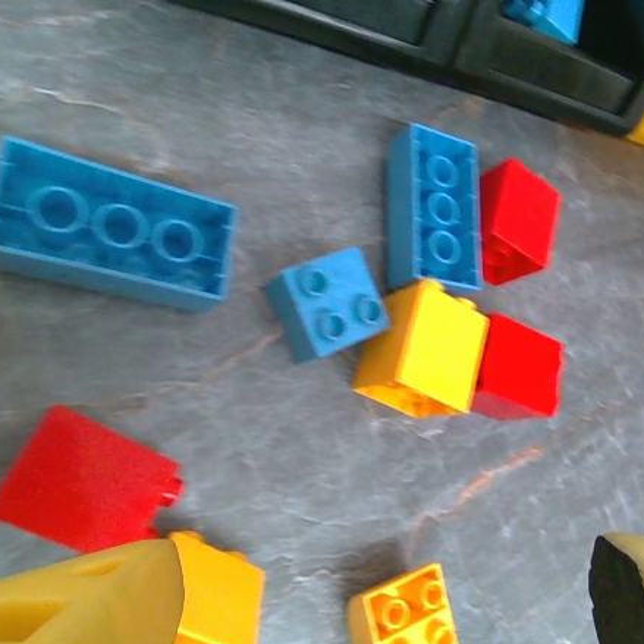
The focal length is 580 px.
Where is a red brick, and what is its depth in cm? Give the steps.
Position in the image: (520, 367)
Endpoints: (513, 418), (529, 327)
Size in pixels = sqrt((529 - 513)**2 + (418 - 327)**2) = 92 px
Real size ~ 3.8 cm
Depth = focal length * real size / size in pixels = 580 * 3.8 / 92 = 24.0 cm
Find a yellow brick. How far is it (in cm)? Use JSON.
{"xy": [424, 348], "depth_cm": 20.0}
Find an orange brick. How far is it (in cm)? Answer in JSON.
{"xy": [412, 638], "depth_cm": 19.4}
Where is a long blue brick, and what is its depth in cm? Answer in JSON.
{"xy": [107, 223], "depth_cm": 16.6}
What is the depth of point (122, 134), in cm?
18.9
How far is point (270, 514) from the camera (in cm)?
19.5
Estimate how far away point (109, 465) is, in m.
0.158
